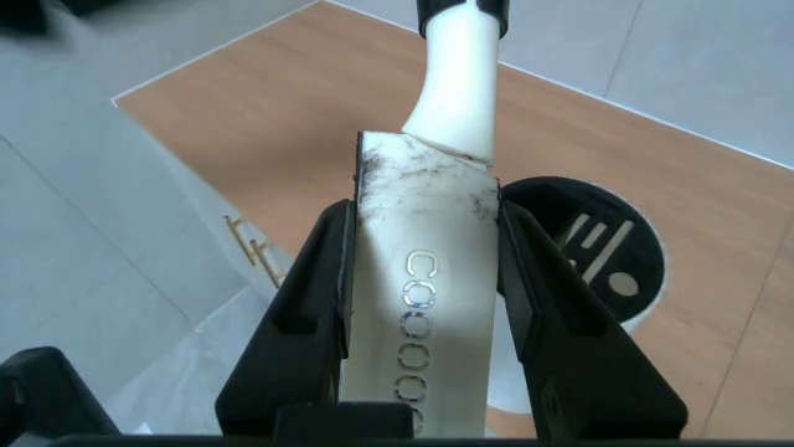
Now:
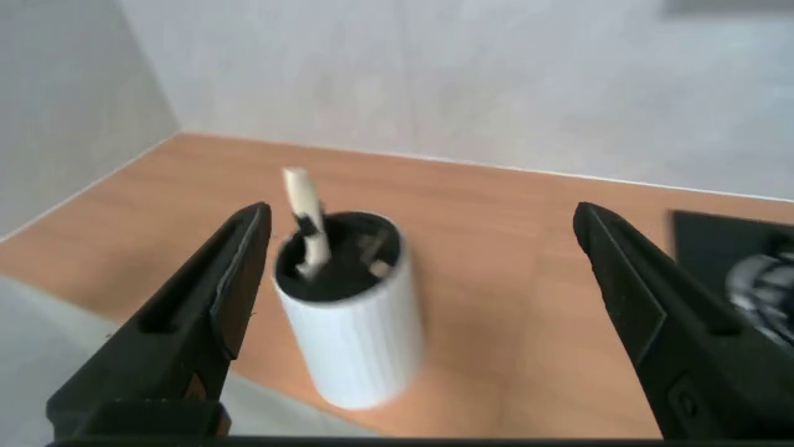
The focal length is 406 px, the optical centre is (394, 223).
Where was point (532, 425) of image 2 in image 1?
out of view
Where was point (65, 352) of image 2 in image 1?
[179, 208]
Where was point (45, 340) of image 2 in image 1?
[164, 194]
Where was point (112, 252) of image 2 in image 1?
[238, 128]
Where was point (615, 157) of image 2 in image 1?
out of view
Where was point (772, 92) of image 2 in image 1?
out of view
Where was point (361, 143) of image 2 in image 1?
[536, 66]
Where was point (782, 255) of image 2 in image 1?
out of view
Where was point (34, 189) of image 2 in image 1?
[172, 38]
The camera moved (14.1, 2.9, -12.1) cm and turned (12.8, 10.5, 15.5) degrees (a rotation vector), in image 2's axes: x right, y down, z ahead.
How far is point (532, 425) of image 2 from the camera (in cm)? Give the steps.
Match in image 1: out of view, so can't triangulate
Depth ≈ 48.5 cm
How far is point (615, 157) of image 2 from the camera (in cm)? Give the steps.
Match in image 1: out of view, so can't triangulate
Depth ≈ 77.6 cm
